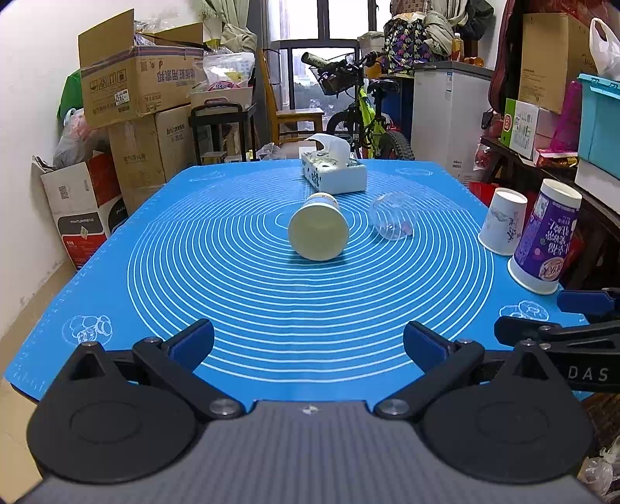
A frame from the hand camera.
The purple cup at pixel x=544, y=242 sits 24.9 centimetres from the camera.
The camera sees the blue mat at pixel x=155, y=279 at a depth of 31.9 centimetres.
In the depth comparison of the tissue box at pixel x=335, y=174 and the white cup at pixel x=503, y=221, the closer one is the white cup.
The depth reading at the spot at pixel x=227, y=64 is 81.8 centimetres.
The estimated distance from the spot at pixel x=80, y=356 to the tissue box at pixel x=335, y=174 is 46.7 centimetres.
